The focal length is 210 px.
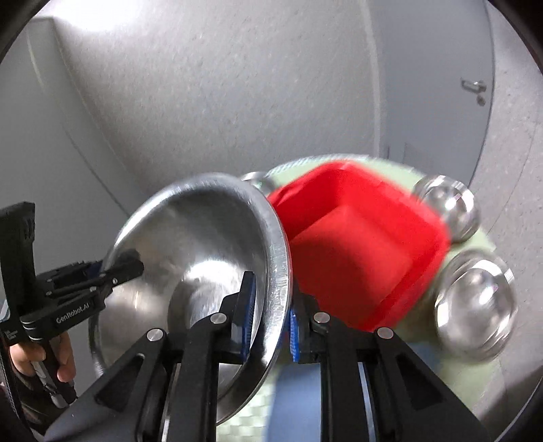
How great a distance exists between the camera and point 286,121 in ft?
4.184

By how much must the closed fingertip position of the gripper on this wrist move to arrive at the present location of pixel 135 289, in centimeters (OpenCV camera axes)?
(-13.5, 2.9, 5.0)

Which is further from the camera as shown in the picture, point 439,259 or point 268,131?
point 268,131

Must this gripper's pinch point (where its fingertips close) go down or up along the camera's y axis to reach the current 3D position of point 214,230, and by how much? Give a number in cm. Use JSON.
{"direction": "up", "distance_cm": 3.3}

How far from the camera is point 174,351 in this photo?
0.064 meters

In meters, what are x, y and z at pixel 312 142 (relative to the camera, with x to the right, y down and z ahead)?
(0.337, -0.611, 1.432)

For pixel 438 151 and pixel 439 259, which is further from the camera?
pixel 438 151

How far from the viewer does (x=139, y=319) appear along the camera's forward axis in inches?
6.68

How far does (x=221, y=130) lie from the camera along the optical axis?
122.1 centimetres

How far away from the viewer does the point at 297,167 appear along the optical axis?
457 millimetres

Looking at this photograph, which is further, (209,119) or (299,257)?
(209,119)

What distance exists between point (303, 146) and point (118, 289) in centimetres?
149.0

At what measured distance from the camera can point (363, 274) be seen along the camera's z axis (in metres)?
0.264

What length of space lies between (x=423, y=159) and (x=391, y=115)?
41.4 cm

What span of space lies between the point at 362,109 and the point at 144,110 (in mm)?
1506

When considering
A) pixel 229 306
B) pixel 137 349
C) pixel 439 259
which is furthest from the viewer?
pixel 439 259

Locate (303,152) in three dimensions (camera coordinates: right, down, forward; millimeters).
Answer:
(276, -546, 1482)

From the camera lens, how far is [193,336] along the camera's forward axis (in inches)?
2.61

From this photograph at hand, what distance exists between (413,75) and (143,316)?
5.062 feet

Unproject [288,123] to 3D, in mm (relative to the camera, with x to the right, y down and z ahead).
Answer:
(150, -684, 1290)

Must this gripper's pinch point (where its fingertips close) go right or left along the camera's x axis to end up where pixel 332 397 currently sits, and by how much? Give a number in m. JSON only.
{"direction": "right", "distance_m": 0.017}

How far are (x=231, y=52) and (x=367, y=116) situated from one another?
1099mm

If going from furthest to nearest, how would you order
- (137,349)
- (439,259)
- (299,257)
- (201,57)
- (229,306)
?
1. (201,57)
2. (299,257)
3. (439,259)
4. (229,306)
5. (137,349)

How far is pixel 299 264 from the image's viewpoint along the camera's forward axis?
30.3 centimetres

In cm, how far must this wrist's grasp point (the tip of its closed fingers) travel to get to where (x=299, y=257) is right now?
18.6

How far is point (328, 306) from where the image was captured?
0.828 feet

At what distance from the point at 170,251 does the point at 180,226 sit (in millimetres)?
29
